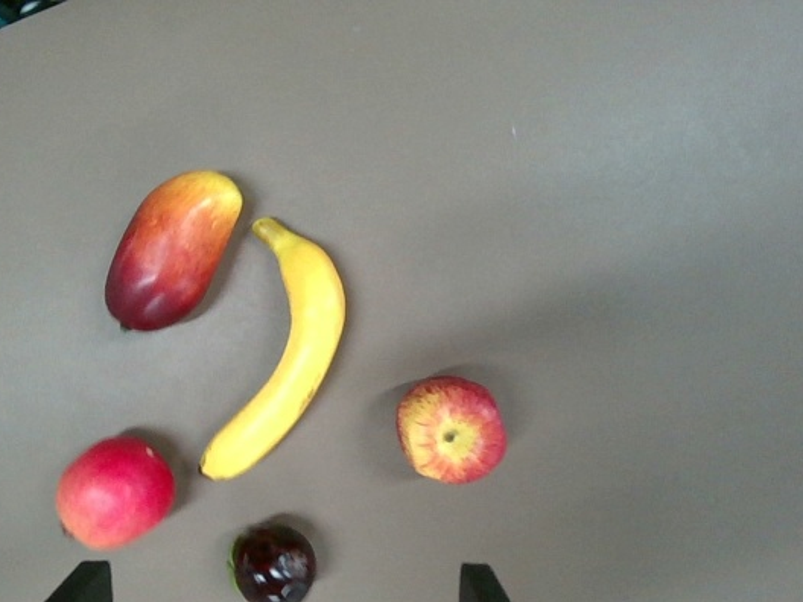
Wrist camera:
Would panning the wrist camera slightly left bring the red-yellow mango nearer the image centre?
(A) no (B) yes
B
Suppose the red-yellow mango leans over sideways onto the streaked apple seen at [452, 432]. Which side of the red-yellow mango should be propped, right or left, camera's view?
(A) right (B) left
A
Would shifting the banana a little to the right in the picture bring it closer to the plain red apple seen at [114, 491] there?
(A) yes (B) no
B
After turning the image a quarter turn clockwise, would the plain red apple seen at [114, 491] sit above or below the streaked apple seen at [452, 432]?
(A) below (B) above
B
